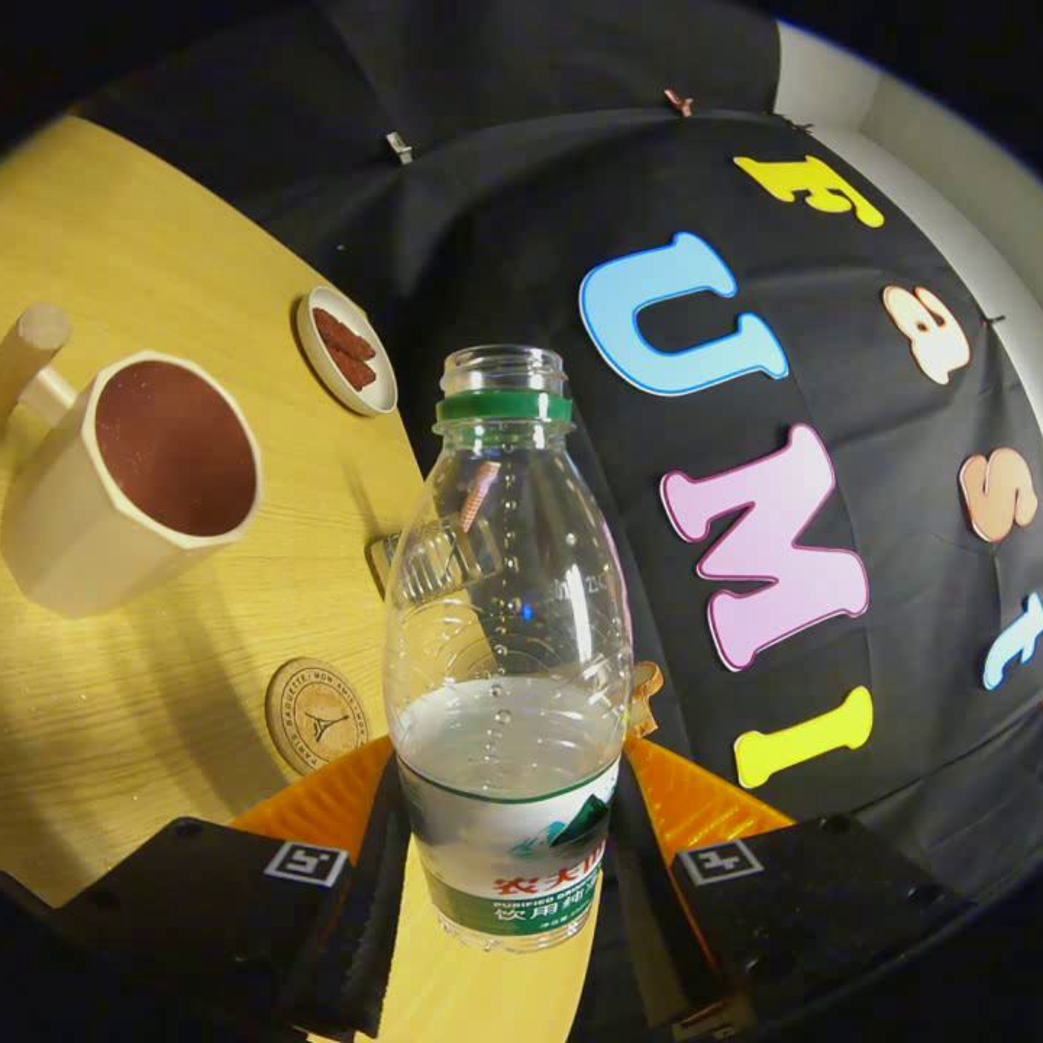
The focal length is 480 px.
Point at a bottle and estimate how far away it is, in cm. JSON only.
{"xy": [506, 591], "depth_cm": 9.4}
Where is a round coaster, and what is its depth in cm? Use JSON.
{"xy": [312, 704], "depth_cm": 25.6}
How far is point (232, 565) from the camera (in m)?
0.267
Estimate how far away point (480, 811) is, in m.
0.092
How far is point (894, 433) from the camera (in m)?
0.591
